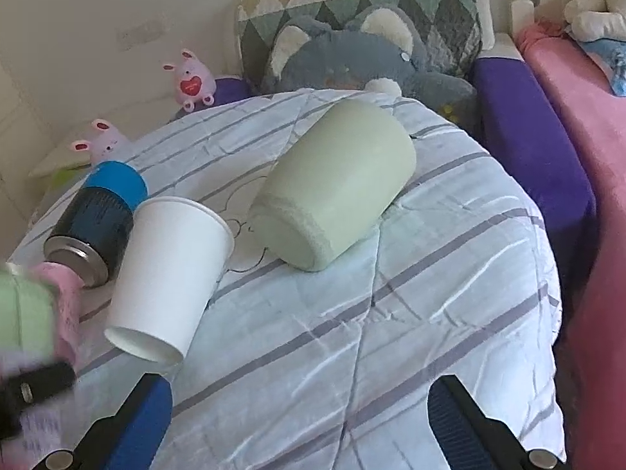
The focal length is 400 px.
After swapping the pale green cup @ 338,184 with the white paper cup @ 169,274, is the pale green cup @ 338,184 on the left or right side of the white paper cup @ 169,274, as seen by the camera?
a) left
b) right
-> a
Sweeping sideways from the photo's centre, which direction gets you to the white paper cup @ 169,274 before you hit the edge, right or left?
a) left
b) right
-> a
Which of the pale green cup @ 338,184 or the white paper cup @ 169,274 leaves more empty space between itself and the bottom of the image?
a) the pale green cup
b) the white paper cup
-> a
